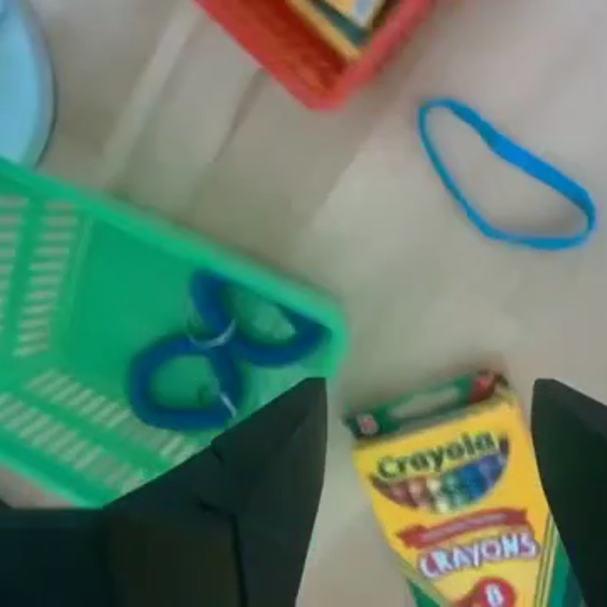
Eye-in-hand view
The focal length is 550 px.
<question>Would a robot that picked up the red basket at (307, 78) and carried it to the green basket at (63, 270) need to move it farther from the camera or closer to the camera?</question>
<answer>farther</answer>
<question>Imagine sliding the crayon box at (445, 462) to where the green basket at (63, 270) is: how far left/right, up/down and forward/back does it go, by the camera's axes? In centimeters, please.</question>
<answer>left by 16.8 / up by 7.9 / forward by 2.2</answer>
<question>As seen in the frame, should the green basket at (63, 270) be carried up or down to reach the red basket at (307, 78)?</question>
<answer>up</answer>
